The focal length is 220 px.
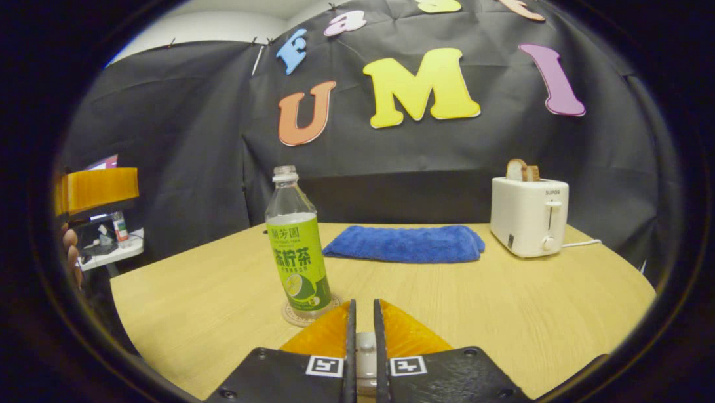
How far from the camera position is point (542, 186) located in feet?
1.02

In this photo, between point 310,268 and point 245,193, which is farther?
point 245,193

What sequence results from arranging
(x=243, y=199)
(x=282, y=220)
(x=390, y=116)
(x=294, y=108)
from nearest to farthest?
(x=282, y=220) < (x=390, y=116) < (x=294, y=108) < (x=243, y=199)

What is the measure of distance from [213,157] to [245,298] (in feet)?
3.10

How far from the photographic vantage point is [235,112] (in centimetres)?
98.2

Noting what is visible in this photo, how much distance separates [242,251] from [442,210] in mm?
653

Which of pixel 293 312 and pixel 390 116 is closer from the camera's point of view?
pixel 293 312

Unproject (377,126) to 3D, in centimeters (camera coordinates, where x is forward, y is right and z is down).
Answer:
(72.8, 6.9, -30.6)

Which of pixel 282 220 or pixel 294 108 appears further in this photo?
pixel 294 108

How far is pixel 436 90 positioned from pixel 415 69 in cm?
12.6

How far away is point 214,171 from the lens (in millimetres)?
929

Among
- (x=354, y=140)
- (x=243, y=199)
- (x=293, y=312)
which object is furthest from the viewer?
(x=243, y=199)

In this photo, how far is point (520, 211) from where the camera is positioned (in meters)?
0.35

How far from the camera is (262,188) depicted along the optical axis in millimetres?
1063

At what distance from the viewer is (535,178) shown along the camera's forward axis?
1.203 ft

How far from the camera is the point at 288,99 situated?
2.974 feet

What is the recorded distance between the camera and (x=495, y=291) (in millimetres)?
243

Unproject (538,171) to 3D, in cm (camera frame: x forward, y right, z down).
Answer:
(35.6, 40.3, -9.1)

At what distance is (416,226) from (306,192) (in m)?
0.50

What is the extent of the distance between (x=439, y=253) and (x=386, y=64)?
749mm

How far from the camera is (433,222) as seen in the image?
27.66 inches

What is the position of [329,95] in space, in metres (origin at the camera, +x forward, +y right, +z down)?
(0.802, -0.117, -0.506)

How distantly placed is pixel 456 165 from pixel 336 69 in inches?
26.17
